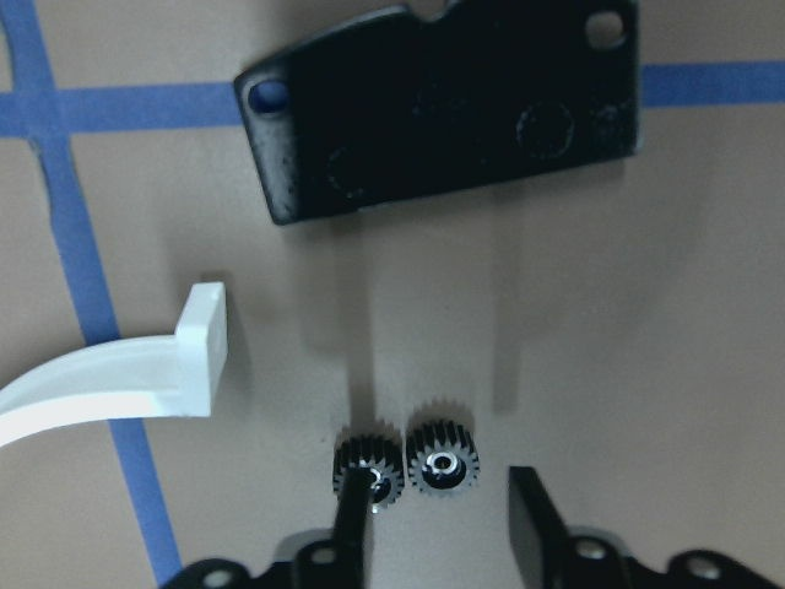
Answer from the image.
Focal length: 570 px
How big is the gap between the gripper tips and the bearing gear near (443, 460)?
2 cm.
